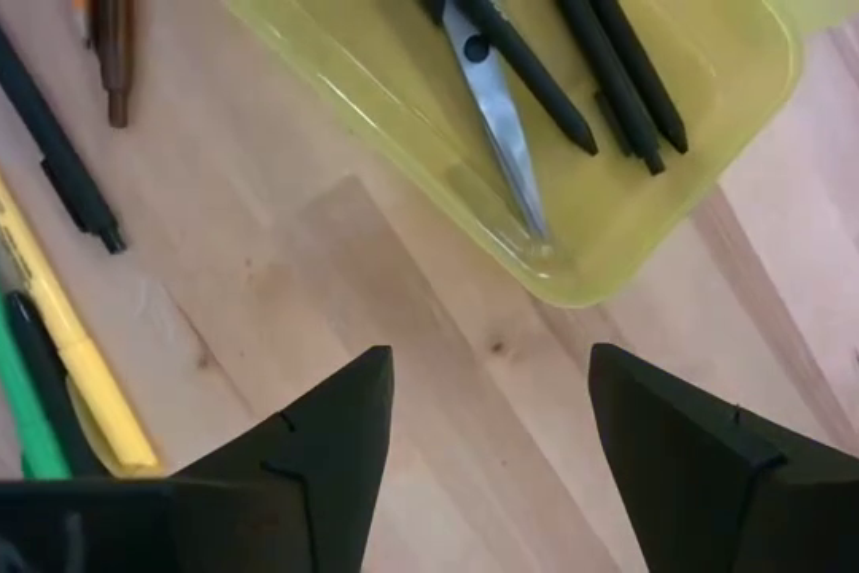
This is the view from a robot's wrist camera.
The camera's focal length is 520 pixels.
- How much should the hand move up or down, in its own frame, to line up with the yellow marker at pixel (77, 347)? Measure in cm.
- down: 3.6 cm
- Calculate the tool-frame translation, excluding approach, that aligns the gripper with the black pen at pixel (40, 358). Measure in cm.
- left: 17.1 cm, then down: 4.0 cm
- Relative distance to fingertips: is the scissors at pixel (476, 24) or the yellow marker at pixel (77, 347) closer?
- the scissors
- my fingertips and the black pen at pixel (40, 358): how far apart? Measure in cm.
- 19.3 cm
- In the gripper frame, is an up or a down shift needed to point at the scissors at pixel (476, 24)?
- up
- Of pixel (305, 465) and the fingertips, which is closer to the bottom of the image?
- pixel (305, 465)
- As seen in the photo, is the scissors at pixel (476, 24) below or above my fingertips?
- above
